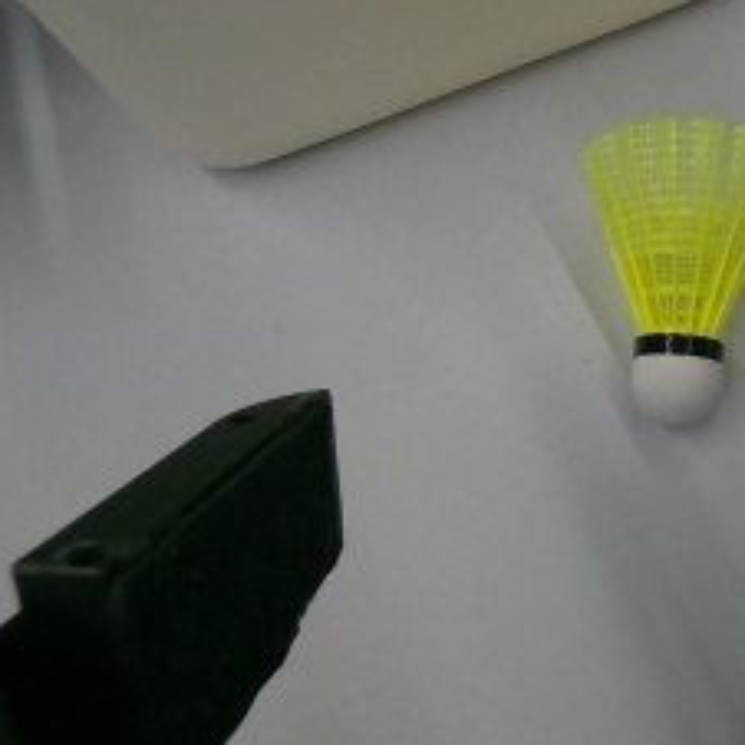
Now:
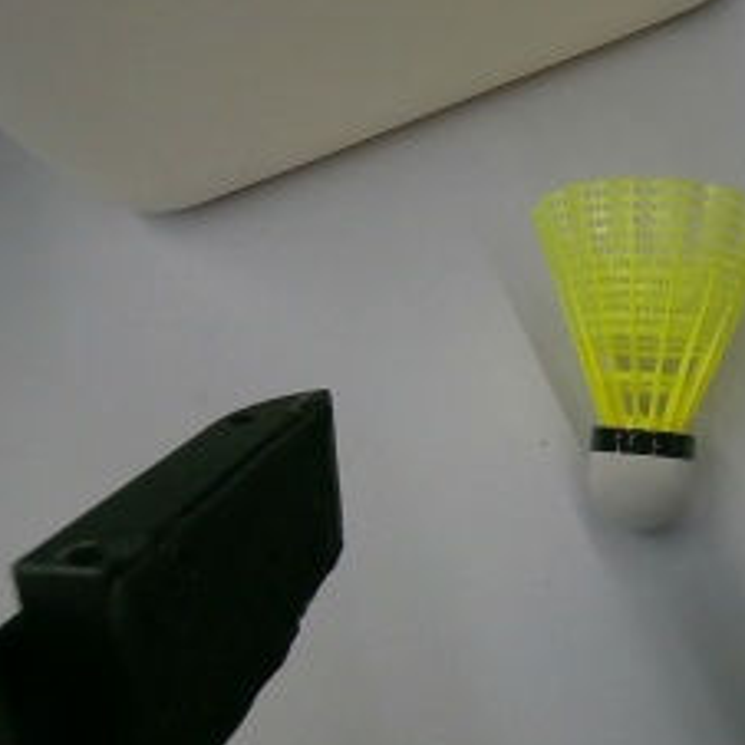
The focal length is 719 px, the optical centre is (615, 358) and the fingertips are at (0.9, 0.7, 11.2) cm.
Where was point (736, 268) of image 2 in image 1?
out of view
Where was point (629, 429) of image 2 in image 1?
[668, 333]
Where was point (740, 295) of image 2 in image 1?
out of view
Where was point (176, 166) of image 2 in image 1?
[254, 123]
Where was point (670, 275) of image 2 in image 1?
[706, 202]
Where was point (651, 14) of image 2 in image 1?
[668, 0]
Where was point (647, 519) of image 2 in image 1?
[685, 412]
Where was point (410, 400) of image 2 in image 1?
[467, 330]
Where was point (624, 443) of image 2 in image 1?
[664, 347]
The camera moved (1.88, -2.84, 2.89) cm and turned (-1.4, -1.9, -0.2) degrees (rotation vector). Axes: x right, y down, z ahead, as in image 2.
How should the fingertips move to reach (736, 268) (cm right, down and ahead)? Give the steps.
In image 1: out of view, so can't triangulate
Estimated depth ~ 17.1 cm
Right of the camera = (x - centre x) * depth / focal length = (736 - 615) * 17.1 / 719 = 2.9 cm
Down from the camera = (y - centre y) * depth / focal length = (268 - 358) * 17.1 / 719 = -2.1 cm
Offset = (right, down, depth) - fingertips = (2.9, -2.1, 17.1) - (0.9, 0.7, 11.2) = (2.0, -2.8, 5.9) cm
Between the fingers? no
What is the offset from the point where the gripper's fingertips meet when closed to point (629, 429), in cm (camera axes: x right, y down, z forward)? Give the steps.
In image 1: (668, 333)
Lens distortion: small
With the camera's turn undone = (668, 333) rotated by (1.4, 1.9, 0.2) degrees = (692, 316)
Shift in y = 316 - 429 = -113 px
Pixels from centre = 316 - 358 = -42 px
Depth = (focal length * move down - pixels from centre * move ahead) / shift = (719 * (-2.84) - (-42) * 2.89) / (-113) = (-2041.96 - (-121.38)) / (-113) = -1920.58 / (-113) = 17.0 cm
Right of the camera = (x - centre x) * depth / focal length = (629 - 615) * 17.0 / 719 = 0.3 cm
Down from the camera = (y - centre y) * depth / focal length = (429 - 358) * 17.0 / 719 = 1.7 cm
Offset = (right, down, depth) - fingertips = (0.3, 1.7, 17.0) - (0.9, 0.7, 11.2) = (-0.6, 1.0, 5.8) cm
Between the fingers? no
